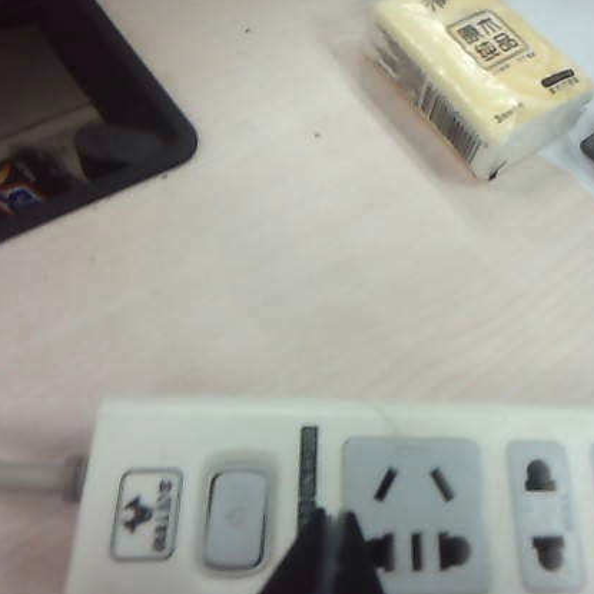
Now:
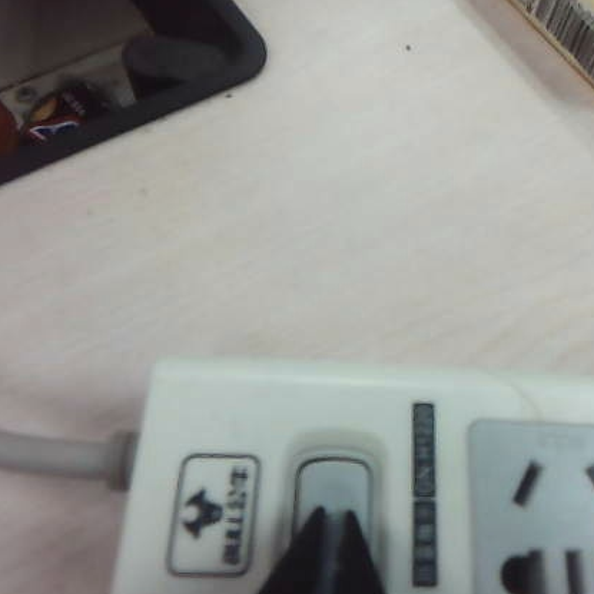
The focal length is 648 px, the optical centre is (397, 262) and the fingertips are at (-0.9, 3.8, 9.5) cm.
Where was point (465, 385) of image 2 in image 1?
[343, 412]
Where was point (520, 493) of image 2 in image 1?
[380, 491]
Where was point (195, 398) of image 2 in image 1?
[133, 428]
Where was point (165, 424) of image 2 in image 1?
[109, 448]
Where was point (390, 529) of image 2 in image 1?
[280, 523]
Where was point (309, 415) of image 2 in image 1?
[221, 439]
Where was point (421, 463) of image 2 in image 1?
[306, 471]
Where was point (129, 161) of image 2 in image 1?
[80, 233]
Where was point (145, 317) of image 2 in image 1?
[92, 363]
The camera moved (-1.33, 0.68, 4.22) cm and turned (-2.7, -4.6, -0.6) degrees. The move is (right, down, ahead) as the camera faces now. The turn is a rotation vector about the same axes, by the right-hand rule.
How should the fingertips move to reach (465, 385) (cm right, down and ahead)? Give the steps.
Same point in image 1: (343, 412)
Lens distortion: small
Corrected for the turn = (343, 412) rotated by (2.7, 4.6, 0.6) degrees = (394, 379)
Disparity in x = 394 - 465 = -71 px
Pixels from centre = 394 - 397 = -3 px
Depth = (focal length · move right - pixels from centre · move ahead) / disparity = (648 · (-1.33) - (-3) · 4.22) / (-71) = (-861.84 - (-12.66)) / (-71) = -849.18 / (-71) = 12.0 cm
Right of the camera = (x - centre x) · depth / focal length = (465 - 397) · 12.0 / 648 = 1.3 cm
Down from the camera = (y - centre y) · depth / focal length = (385 - 262) · 12.0 / 648 = 2.3 cm
From the fingertips = (right, down, depth) - fingertips = (1.3, 2.3, 12.0) - (-0.9, 3.8, 9.5) = (2.2, -1.5, 2.5) cm
Would the fingertips close on that exact spot? no
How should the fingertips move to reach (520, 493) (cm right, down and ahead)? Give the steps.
Same point in image 1: (380, 491)
Lens distortion: small
Corrected for the turn = (380, 491) rotated by (2.7, 4.6, 0.6) degrees = (430, 457)
Disparity in x = 430 - 520 = -90 px
Pixels from centre = 430 - 397 = 33 px
Depth = (focal length · move right - pixels from centre · move ahead) / disparity = (648 · (-1.33) - 33 · 4.22) / (-90) = (-861.84 - 139.26) / (-90) = -1001.1 / (-90) = 11.1 cm
Right of the camera = (x - centre x) · depth / focal length = (520 - 397) · 11.1 / 648 = 2.1 cm
Down from the camera = (y - centre y) · depth / focal length = (493 - 262) · 11.1 / 648 = 4.0 cm
From the fingertips = (right, down, depth) - fingertips = (2.1, 4.0, 11.1) - (-0.9, 3.8, 9.5) = (3.0, 0.2, 1.6) cm
Would the fingertips close on that exact spot? maybe
